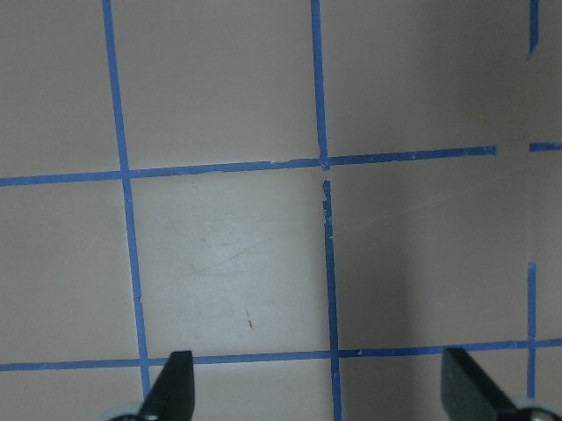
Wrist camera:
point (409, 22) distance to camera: 457 mm
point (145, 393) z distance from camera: 521 mm
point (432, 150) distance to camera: 473 mm
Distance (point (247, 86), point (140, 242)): 228 mm
